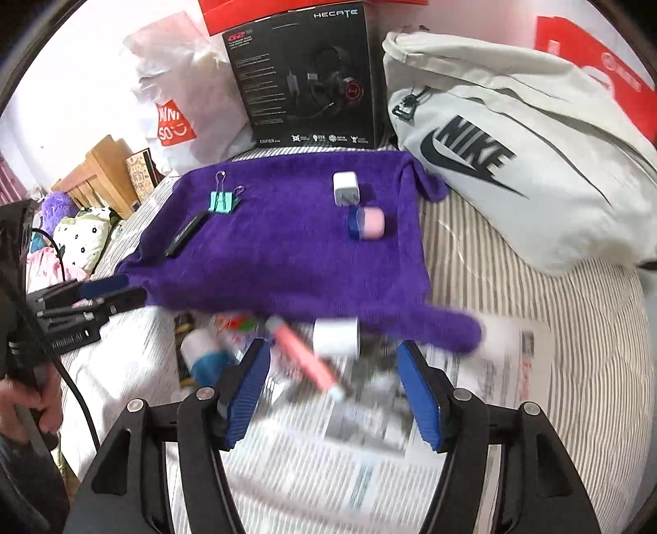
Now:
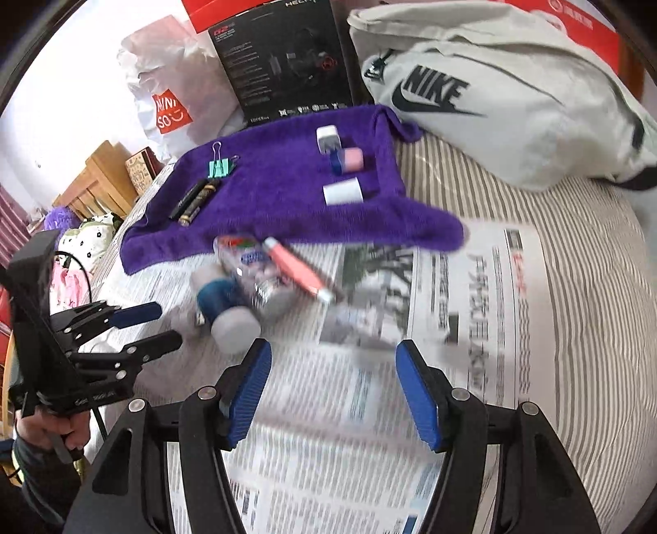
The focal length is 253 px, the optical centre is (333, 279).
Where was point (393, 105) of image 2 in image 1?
[420, 154]
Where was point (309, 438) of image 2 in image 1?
[313, 523]
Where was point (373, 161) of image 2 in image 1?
[395, 227]
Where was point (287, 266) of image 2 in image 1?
[293, 351]
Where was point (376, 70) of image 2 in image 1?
[406, 108]
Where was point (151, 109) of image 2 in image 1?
[153, 117]
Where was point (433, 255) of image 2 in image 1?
[445, 357]
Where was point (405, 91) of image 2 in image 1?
[438, 142]
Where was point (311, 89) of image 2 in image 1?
[330, 117]
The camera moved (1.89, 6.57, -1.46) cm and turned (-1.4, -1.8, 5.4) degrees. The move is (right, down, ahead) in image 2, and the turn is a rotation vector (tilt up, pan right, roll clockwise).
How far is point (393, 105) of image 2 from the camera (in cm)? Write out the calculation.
Match in image 1: (420, 154)
Lens distortion: too large to triangulate
Depth by eye ≈ 27.7 cm
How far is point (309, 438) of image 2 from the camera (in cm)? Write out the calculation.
Match in image 1: (313, 523)
Lens distortion: too large to triangulate
Depth by eye ≈ 13.4 cm
